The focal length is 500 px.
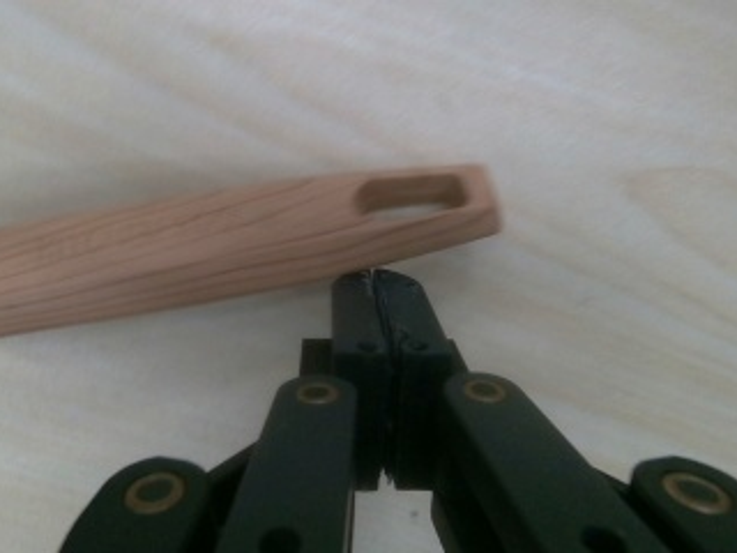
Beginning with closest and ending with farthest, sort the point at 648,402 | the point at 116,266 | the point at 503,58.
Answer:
the point at 116,266
the point at 503,58
the point at 648,402

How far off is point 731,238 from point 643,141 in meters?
0.03

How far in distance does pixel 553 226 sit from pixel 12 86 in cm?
12.5

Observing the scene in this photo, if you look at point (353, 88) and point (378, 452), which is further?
point (353, 88)

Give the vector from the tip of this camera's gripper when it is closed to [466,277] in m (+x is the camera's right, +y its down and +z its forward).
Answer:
(0.023, -0.006, 0.007)

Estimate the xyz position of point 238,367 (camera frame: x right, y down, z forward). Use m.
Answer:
(-0.032, 0.022, 0.121)

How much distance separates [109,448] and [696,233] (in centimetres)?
15.3

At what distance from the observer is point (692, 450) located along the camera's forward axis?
13.4 centimetres

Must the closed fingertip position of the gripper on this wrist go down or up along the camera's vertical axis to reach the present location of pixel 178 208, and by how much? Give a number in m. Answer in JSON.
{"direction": "up", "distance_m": 0.019}

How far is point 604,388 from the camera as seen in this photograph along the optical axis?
0.424ft

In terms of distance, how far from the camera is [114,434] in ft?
0.41

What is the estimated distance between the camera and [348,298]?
0.289 ft

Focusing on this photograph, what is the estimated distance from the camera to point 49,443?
123mm

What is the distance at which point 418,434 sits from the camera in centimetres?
7.8

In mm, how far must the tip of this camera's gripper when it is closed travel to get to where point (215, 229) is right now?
38

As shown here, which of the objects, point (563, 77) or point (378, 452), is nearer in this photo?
point (378, 452)

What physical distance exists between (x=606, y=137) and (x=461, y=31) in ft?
0.13

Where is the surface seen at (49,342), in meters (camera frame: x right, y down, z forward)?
(-0.079, 0.016, 0.117)

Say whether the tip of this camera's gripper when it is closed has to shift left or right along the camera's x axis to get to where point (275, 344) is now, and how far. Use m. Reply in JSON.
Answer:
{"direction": "left", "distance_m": 0.022}

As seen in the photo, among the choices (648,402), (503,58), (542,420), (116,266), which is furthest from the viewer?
(648,402)

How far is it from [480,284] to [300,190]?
5.6cm

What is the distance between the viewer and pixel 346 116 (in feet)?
0.36

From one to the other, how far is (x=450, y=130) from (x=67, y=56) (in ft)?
0.28

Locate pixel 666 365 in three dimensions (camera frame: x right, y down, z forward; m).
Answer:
(0.073, 0.022, 0.129)

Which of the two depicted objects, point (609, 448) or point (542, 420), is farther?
point (609, 448)

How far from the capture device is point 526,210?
117mm

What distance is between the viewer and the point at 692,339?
128 millimetres
